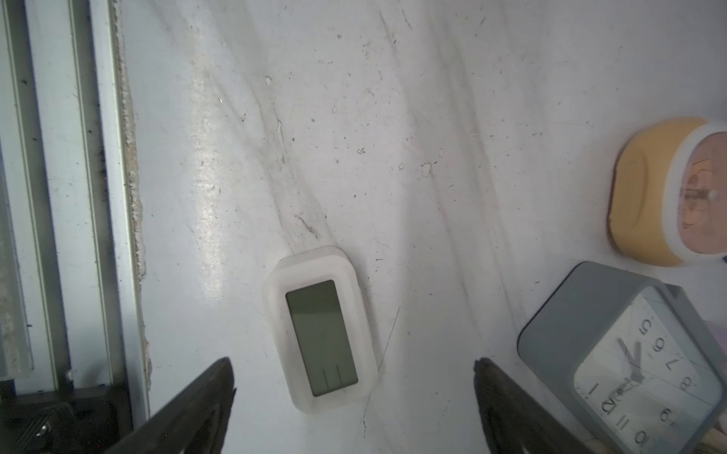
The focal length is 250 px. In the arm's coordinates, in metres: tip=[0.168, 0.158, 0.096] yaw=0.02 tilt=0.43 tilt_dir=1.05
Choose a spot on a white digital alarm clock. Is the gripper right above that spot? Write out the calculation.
White digital alarm clock: pixel (320, 333)
Spot straight below the gripper: (335, 312)
Error right in the image ≈ -0.008 m
Error up in the image ≈ -0.011 m
Image right, in the arm's axes = (cos(yaw), sin(yaw)) = (cos(0.02), sin(0.02)) = (1.000, 0.020)
Image up, in the arm's axes = (-sin(yaw), cos(yaw)) = (-0.020, 1.000)
Move = error right · image right + error up · image up = -0.008 · (1.000, 0.020) + (-0.011) · (-0.020, 1.000) = (-0.008, -0.011) m
Target = tip + move = (0.168, 0.158) + (-0.008, -0.011) = (0.160, 0.147) m
Length of the move = √((-0.008)² + (-0.011)²) = 0.014 m
Lined up (within 0.02 m)? 0.014 < 0.02, so yes
